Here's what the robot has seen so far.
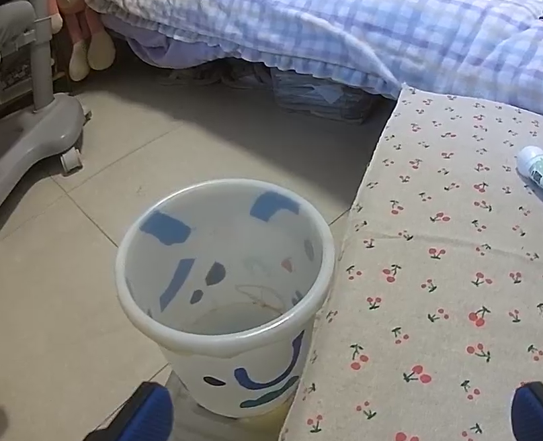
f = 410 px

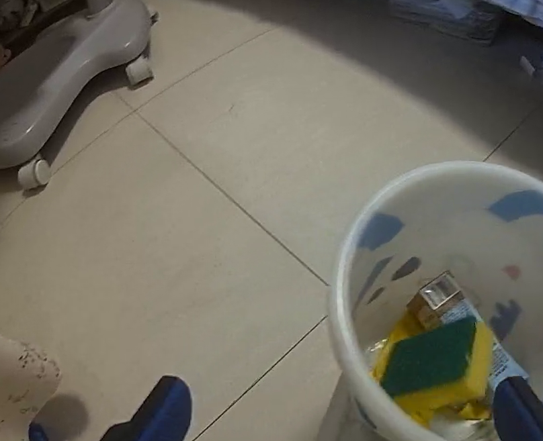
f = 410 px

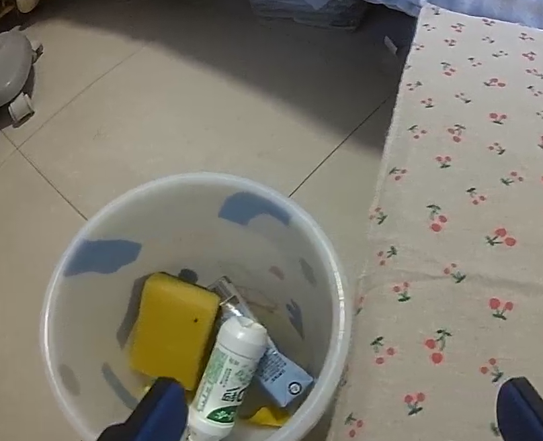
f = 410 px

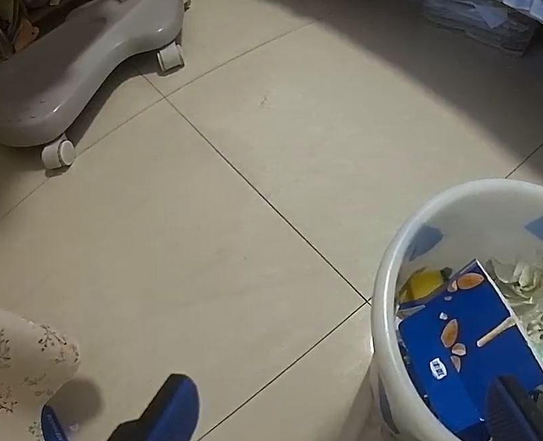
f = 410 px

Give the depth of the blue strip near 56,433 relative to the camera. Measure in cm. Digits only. 44.8
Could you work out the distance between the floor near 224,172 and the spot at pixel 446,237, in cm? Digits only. 46.4
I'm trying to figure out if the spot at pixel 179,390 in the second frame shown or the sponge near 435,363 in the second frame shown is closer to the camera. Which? spot at pixel 179,390 in the second frame shown
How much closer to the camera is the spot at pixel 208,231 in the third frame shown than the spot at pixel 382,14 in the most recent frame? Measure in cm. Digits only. 59.7
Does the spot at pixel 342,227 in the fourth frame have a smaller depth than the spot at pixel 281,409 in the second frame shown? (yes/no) No.
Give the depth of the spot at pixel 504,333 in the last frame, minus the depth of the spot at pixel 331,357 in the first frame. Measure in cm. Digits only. -4.7
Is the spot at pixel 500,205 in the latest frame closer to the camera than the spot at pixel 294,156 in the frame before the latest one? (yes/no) Yes.
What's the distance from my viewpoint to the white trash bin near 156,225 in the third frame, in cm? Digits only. 28.7
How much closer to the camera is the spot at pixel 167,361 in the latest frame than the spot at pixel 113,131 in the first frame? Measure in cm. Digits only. 64.9
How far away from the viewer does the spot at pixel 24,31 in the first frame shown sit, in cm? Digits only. 90.1
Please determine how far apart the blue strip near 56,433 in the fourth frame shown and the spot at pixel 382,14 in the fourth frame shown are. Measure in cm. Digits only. 106.0
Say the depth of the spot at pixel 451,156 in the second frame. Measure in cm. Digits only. 63.4
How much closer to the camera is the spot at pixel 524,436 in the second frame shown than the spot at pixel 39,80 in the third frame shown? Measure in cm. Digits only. 84.2
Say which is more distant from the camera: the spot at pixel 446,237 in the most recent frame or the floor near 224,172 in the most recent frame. floor near 224,172 in the most recent frame
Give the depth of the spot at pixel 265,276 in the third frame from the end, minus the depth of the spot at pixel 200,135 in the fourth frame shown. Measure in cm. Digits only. -17.3
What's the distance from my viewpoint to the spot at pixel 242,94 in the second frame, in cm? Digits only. 78.2
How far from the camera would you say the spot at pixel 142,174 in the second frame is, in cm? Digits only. 70.5
